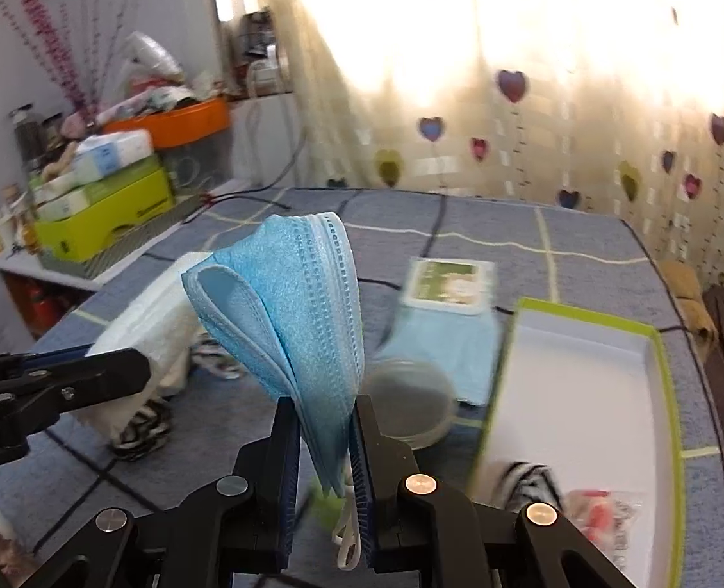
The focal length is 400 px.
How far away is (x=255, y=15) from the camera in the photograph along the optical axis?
2.396 feet

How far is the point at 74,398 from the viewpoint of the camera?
110 millimetres

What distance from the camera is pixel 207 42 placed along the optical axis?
2.447 feet

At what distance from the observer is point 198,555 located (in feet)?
0.17

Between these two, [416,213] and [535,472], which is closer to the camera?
[535,472]

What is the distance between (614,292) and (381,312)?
28.8 cm

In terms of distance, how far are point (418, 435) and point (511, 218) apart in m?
0.47

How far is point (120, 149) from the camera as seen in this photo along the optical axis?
592mm

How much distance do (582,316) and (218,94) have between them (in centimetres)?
83.0

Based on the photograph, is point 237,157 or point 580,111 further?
point 237,157

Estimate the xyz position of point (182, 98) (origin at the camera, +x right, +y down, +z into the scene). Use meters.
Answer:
(-0.367, -0.419, 0.699)

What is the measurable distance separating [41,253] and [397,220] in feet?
2.26

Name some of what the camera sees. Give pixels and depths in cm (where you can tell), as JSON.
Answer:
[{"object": "wipes pack", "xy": [449, 280], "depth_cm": 33.0}, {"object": "light blue cloth", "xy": [444, 345], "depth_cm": 28.4}, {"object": "pink packet", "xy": [603, 512], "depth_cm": 17.0}, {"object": "round clear lid", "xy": [411, 396]}, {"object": "folded blue face mask", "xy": [289, 306], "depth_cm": 10.0}, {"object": "striped sock", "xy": [526, 478], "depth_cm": 18.7}]

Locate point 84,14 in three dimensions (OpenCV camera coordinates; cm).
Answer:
(-72.6, -78.7, 66.8)

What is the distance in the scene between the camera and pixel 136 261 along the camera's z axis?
556 mm

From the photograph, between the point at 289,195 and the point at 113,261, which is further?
the point at 289,195

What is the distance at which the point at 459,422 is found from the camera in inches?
11.31

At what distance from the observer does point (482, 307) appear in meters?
0.29
